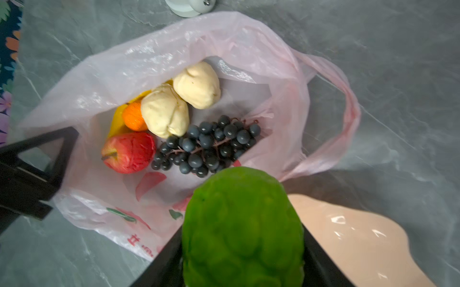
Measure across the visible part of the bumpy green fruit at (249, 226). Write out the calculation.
True span: about 5.5 cm
Edges: (182, 226), (302, 226)
Span in pixels = 302 - 182 = 120 px
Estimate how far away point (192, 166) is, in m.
0.212
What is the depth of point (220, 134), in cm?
22.3
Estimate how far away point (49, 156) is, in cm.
20.5
